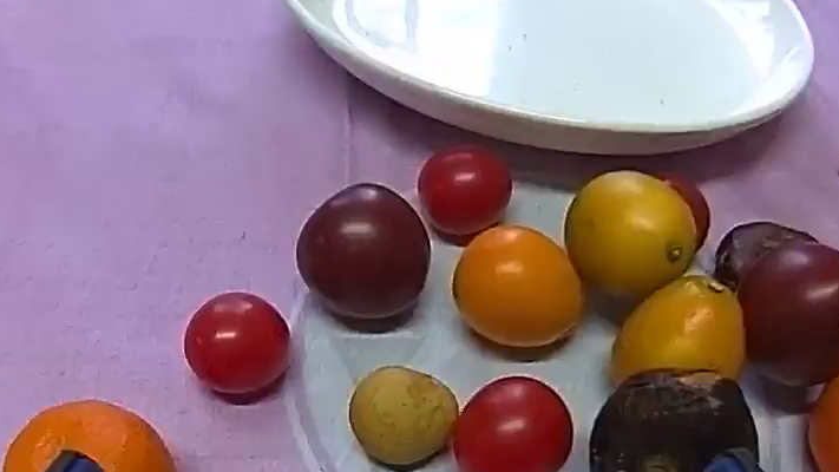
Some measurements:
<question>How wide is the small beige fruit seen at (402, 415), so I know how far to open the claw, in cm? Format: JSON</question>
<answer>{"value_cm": 2.6}</answer>
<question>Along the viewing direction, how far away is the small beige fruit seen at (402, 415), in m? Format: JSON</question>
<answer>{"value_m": 0.176}</answer>
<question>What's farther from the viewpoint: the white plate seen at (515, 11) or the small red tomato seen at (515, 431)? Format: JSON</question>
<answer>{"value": "white plate"}</answer>
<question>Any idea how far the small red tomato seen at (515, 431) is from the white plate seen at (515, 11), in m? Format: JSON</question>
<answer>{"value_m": 0.236}</answer>
